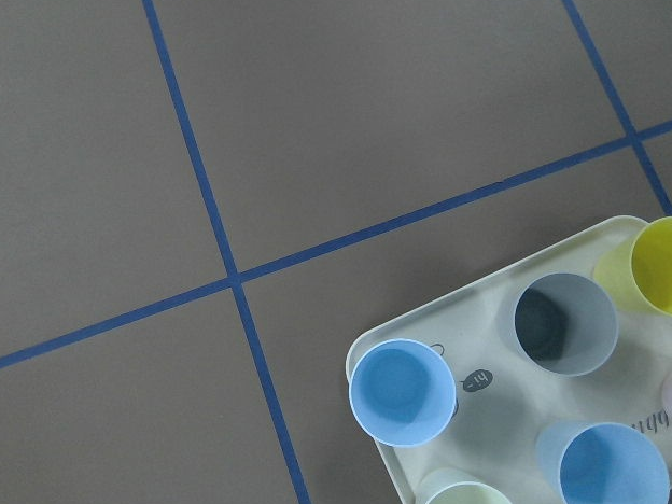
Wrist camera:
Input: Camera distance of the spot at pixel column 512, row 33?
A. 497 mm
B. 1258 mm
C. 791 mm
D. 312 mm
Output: A
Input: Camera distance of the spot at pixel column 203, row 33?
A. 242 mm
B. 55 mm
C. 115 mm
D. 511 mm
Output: D
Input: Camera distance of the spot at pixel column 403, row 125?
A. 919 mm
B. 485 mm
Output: B
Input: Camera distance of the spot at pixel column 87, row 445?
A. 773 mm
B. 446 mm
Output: B
